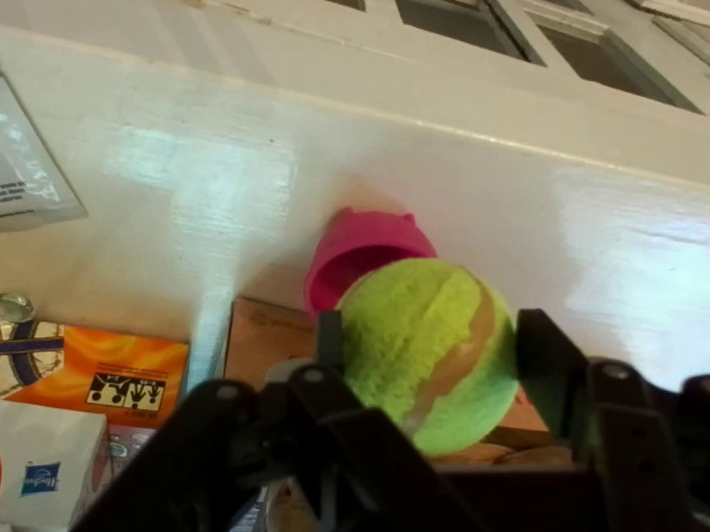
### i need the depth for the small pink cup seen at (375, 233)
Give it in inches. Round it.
About 8 in from the camera.

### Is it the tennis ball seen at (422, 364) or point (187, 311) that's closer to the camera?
That's the tennis ball seen at (422, 364).

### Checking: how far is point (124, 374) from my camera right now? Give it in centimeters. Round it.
About 27 cm.

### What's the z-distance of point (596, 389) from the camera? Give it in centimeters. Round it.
Approximately 12 cm.

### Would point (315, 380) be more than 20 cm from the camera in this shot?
no

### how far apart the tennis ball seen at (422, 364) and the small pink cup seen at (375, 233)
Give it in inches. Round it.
roughly 3 in

